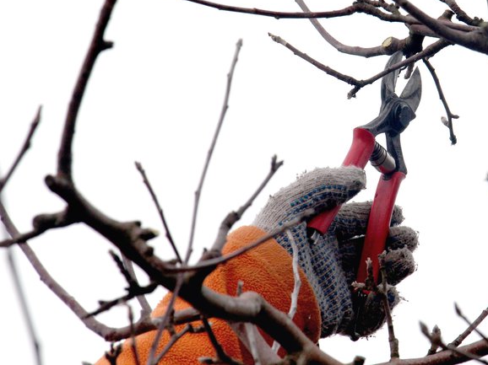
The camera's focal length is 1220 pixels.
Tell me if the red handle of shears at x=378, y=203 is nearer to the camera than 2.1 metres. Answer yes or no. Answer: yes
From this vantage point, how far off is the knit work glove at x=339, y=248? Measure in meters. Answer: about 1.13 metres
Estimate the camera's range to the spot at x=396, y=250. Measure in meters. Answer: about 1.11 metres
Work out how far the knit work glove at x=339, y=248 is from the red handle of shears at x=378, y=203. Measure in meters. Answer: about 0.06 metres
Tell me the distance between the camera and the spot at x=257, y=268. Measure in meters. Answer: about 0.98 metres
